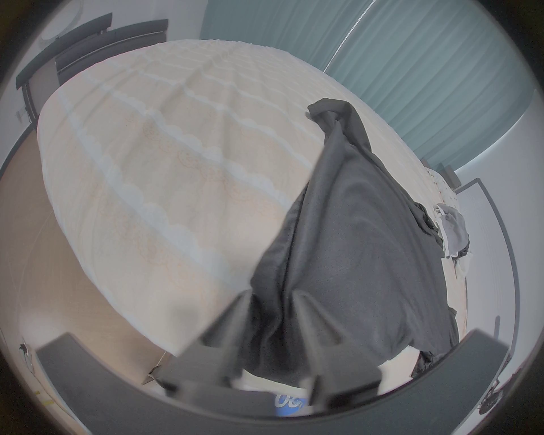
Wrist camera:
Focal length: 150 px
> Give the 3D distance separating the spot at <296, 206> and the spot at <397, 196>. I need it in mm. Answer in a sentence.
The spot at <296, 206> and the spot at <397, 196> are 262 mm apart.
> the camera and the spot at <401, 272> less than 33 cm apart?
yes
